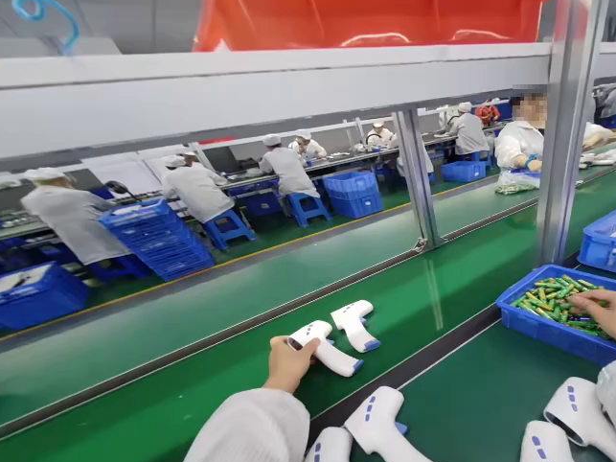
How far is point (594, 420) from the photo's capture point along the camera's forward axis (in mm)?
214

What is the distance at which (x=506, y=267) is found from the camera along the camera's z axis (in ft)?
2.221

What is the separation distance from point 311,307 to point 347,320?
0.103m

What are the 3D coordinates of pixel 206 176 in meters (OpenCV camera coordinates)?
(-0.965, -0.712, 3.640)

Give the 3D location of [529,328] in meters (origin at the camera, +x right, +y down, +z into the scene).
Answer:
(0.338, 0.199, 0.370)

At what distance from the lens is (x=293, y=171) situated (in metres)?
3.932

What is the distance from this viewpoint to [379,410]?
33.2 centimetres

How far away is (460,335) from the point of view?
43.6 cm

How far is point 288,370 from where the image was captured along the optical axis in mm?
394

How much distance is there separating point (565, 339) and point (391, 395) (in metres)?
0.271

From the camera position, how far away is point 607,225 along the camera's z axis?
544 millimetres

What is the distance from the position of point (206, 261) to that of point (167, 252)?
391 mm

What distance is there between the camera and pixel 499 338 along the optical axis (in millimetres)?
411

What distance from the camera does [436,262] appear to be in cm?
79.2

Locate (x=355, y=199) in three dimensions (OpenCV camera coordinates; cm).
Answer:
(59.1, -52.4, 377.8)
